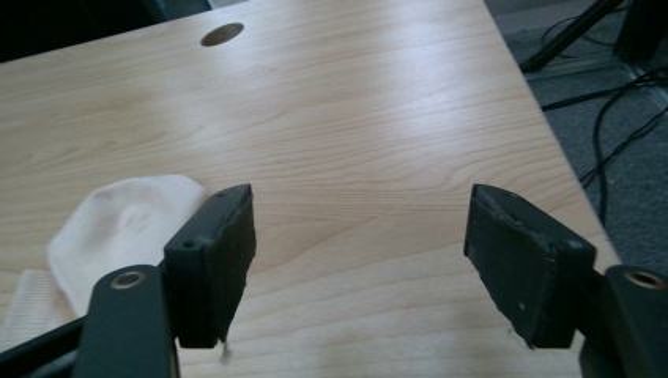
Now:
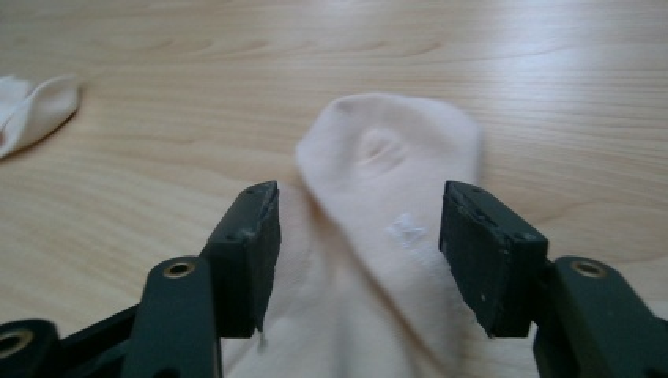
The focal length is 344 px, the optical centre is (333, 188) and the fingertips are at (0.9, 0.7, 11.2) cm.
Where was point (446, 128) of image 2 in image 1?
[178, 194]
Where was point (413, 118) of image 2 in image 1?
[156, 193]
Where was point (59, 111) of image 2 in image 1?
out of view
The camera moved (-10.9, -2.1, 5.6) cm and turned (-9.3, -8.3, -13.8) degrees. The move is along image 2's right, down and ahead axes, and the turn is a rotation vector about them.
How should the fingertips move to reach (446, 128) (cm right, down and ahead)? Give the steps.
Match in image 1: (178, 194)
Lens distortion: small
With the camera's turn undone = (178, 194) rotated by (9.3, 8.3, 13.8) degrees = (242, 109)
Shift in x = 242 − 446 = -204 px
Pixels from centre = 242 − 333 = -91 px
Depth = (focal length × move right − pixels from centre × move ahead) / shift = (344 × (-10.9) − (-91) × 5.6) / (-204) = (-3749.6 − (-509.6)) / (-204) = -3240 / (-204) = 15.9 cm
Right of the camera = (x − centre x) × depth / focal length = (446 − 333) × 15.9 / 344 = 5.2 cm
Down from the camera = (y − centre y) × depth / focal length = (128 − 188) × 15.9 / 344 = -2.8 cm
Offset = (right, down, depth) − fingertips = (5.2, -2.8, 15.9) − (0.9, 0.7, 11.2) = (4.3, -3.5, 4.7) cm
Between the fingers? no
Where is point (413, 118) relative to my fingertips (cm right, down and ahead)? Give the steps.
Match in image 1: (156, 193)
Lens distortion: small
With the camera's turn undone = (156, 193) rotated by (9.3, 8.3, 13.8) degrees = (222, 104)
Shift in x = 222 − 413 = -191 px
Pixels from centre = 222 − 333 = -111 px
Depth = (focal length × move right − pixels from centre × move ahead) / shift = (344 × (-10.9) − (-111) × 5.6) / (-191) = (-3749.6 − (-621.6)) / (-191) = -3128 / (-191) = 16.4 cm
Right of the camera = (x − centre x) × depth / focal length = (413 − 333) × 16.4 / 344 = 3.8 cm
Down from the camera = (y − centre y) × depth / focal length = (118 − 188) × 16.4 / 344 = -3.3 cm
Offset = (right, down, depth) − fingertips = (3.8, -3.3, 16.4) − (0.9, 0.7, 11.2) = (2.9, -4.0, 5.2) cm
Between the fingers? no
